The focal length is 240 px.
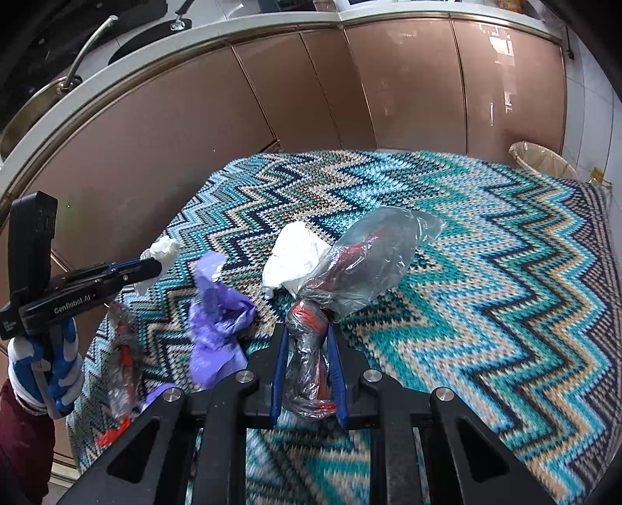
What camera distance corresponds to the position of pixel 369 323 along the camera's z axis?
0.15 meters

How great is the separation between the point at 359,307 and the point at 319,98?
79.0 cm

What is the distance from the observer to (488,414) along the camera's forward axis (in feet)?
0.28

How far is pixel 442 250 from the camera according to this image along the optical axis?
0.16 metres

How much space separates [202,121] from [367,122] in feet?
2.63

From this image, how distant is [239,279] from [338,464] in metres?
0.17

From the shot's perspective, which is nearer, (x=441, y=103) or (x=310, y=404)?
(x=310, y=404)

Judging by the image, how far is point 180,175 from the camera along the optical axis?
0.41m

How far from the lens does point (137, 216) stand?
368mm

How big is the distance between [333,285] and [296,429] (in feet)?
0.29

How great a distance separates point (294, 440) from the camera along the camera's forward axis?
115 mm

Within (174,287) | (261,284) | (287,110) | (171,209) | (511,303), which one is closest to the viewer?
(511,303)

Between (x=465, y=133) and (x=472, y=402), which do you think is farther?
(x=465, y=133)

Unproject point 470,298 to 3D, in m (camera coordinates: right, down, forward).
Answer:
(0.107, 0.018, 0.130)

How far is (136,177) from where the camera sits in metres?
0.34

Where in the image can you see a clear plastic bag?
(366, 260)

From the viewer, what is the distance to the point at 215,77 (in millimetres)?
377

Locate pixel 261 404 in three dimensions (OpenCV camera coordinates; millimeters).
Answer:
(-15, 44, 70)
